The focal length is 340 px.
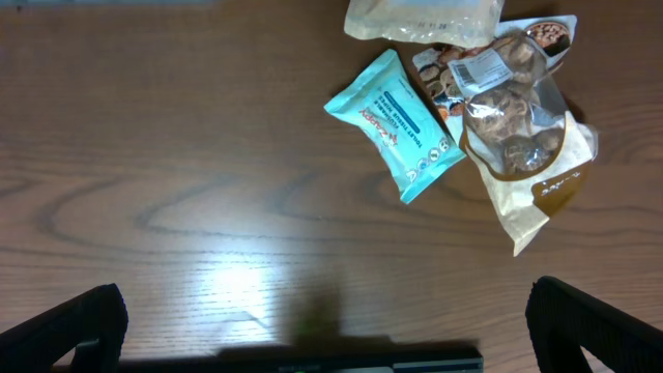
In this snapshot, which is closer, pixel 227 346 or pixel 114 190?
pixel 114 190

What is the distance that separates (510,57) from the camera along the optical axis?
31.1 centimetres

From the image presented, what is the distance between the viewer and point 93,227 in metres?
0.342

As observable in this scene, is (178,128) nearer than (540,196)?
No

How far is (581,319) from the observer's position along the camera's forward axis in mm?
72

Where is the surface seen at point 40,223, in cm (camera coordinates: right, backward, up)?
(-29.2, -33.8, -3.9)

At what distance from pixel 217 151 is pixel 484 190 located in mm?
284

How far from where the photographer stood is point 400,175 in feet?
1.074

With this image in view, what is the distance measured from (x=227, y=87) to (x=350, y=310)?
0.882 ft

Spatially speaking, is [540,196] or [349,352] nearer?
[540,196]

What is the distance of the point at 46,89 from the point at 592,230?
1.939 feet

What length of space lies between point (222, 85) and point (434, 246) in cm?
27.8

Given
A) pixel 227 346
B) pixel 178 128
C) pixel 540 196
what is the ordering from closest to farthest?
pixel 540 196, pixel 178 128, pixel 227 346

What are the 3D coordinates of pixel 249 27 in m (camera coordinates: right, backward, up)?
(-0.077, -0.326, 0.153)

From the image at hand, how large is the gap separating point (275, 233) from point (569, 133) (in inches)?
11.59

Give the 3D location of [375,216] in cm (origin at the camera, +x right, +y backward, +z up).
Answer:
(5.0, -35.9, -3.3)

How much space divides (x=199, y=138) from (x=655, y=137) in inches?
19.23

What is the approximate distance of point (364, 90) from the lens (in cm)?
31.4

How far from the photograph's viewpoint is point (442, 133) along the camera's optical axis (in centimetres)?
32.2

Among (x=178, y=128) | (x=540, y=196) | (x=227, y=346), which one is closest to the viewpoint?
(x=540, y=196)

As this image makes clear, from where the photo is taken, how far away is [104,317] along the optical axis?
8.4 centimetres

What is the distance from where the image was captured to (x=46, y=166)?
0.330 metres

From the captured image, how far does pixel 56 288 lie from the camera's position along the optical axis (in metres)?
0.348
